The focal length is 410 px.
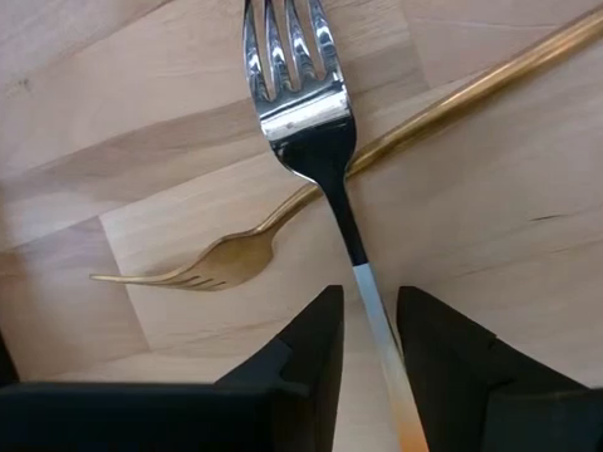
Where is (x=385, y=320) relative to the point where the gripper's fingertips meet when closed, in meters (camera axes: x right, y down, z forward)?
(0.004, 0.005, 0.001)

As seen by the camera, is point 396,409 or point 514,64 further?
point 396,409

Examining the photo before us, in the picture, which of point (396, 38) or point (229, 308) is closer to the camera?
point (396, 38)

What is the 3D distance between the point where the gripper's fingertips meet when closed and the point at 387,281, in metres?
0.008

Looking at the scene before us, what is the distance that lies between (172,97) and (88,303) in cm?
7.6

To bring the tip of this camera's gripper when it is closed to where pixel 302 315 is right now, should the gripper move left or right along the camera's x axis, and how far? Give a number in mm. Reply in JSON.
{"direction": "left", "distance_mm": 18}

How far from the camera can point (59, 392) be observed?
36 mm

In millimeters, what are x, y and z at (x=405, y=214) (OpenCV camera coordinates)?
(28, -3, 107)

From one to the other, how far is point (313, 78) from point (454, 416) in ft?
0.259

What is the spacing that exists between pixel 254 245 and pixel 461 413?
0.072 meters

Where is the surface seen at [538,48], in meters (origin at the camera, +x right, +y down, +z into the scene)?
(0.056, -0.042, 0.091)

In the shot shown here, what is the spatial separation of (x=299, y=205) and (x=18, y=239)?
105mm

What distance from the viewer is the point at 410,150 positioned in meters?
0.104

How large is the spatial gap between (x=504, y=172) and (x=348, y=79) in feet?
0.152

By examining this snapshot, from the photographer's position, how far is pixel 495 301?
10.3 cm

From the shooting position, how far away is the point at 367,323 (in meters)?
0.115

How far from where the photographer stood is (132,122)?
128 mm

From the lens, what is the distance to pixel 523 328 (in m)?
0.102

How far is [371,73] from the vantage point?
4.11 inches

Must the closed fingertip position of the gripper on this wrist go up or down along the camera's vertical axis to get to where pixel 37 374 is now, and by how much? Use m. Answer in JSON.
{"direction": "down", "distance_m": 0.035}

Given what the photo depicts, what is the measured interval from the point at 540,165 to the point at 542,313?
0.125ft

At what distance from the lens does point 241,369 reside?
0.063 metres

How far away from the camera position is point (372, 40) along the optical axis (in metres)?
0.103

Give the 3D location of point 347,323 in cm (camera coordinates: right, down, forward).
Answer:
(1.3, 2.8, 11.6)
